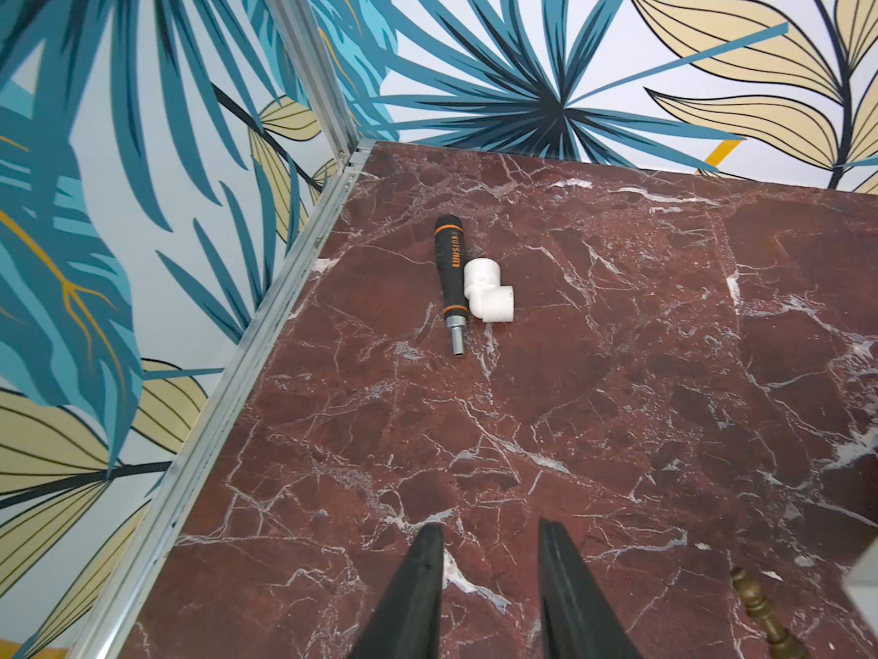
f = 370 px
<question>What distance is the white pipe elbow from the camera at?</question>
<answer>Roughly 0.361 meters.</answer>
